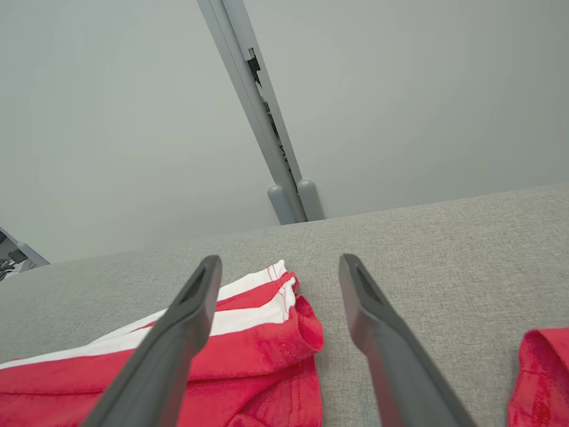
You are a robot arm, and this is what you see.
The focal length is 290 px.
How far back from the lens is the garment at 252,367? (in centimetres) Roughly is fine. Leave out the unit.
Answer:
17
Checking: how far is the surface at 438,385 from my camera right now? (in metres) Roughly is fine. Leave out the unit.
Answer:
0.06
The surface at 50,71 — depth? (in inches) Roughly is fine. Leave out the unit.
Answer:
23
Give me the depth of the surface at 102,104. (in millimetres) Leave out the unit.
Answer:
613
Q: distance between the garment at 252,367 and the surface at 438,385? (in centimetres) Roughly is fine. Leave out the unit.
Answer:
14
